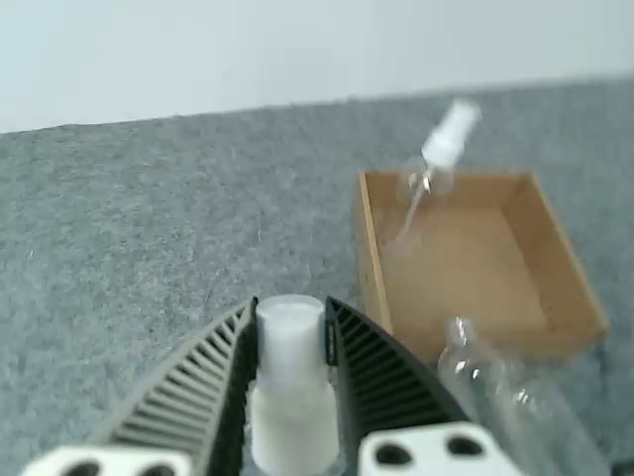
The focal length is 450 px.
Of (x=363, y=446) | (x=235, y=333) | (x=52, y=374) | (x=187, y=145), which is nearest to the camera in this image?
(x=363, y=446)

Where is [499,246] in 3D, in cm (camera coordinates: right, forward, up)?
(16.2, 39.6, -0.4)

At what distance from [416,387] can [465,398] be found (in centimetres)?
22.9

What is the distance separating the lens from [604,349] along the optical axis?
315 mm

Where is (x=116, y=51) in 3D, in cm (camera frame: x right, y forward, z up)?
(-18.9, 42.4, 18.0)

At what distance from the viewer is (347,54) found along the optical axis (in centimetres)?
48.0

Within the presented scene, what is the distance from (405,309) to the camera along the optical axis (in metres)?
0.353

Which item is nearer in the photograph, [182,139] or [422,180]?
[422,180]

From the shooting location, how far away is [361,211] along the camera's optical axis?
1.180ft

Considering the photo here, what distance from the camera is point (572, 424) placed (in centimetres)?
28.8

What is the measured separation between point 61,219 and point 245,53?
236mm

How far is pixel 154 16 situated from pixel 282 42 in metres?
0.123

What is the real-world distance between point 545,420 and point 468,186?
198mm

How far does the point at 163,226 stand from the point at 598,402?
1.124 ft

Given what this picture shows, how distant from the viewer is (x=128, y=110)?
46.4cm

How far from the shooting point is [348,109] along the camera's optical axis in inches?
19.10

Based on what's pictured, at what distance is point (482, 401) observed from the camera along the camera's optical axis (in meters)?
0.295

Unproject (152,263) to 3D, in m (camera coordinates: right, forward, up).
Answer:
(-0.128, 0.351, -0.017)

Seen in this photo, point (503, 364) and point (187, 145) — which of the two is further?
point (187, 145)

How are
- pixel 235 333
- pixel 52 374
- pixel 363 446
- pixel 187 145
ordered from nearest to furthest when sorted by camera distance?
pixel 363 446, pixel 235 333, pixel 52 374, pixel 187 145

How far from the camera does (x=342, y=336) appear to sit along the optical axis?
0.114 meters

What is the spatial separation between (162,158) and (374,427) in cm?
38.3

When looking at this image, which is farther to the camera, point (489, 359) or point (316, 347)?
point (489, 359)
